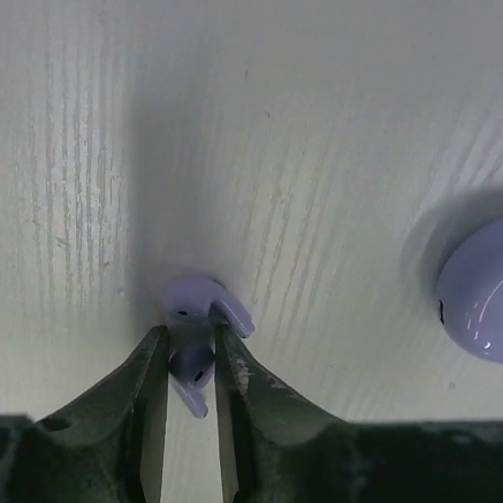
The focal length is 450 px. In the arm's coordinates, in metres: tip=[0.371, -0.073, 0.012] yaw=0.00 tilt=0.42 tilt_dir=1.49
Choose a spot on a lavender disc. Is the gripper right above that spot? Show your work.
Lavender disc: at (500, 302)
Going straight down, the gripper lands at: (189, 333)
Error right in the image ≈ 0.087 m
Error up in the image ≈ 0.020 m
Image right, in the arm's axes = (cos(yaw), sin(yaw)) = (cos(0.00), sin(0.00)) = (1.000, 0.000)
Image up, in the arm's axes = (-sin(yaw), cos(yaw)) = (0.000, 1.000)
Move = error right · image right + error up · image up = 0.087 · (1.000, 0.000) + 0.020 · (0.000, 1.000) = (0.087, 0.020) m
Target = tip + move = (0.371, -0.073) + (0.087, 0.020) = (0.458, -0.053) m
Distance to move = √(0.087² + 0.020²) = 0.089 m
Lined up (within 0.02 m)? 0.089 ≥ 0.02, so no
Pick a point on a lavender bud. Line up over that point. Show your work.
Lavender bud: at (191, 366)
Going straight down, the gripper lands at: (189, 333)
Error right in the image ≈ 0.001 m
Error up in the image ≈ -0.006 m
Image right, in the arm's axes = (cos(yaw), sin(yaw)) = (cos(0.00), sin(0.00)) = (1.000, 0.000)
Image up, in the arm's axes = (-sin(yaw), cos(yaw)) = (0.000, 1.000)
Move = error right · image right + error up · image up = 0.001 · (1.000, 0.000) + (-0.006) · (0.000, 1.000) = (0.001, -0.006) m
Target = tip + move = (0.371, -0.073) + (0.001, -0.006) = (0.372, -0.079) m
Distance to move = √(0.001² + (-0.006)²) = 0.006 m
Lined up before the move (within 0.02 m)? 0.006 < 0.02, so yes
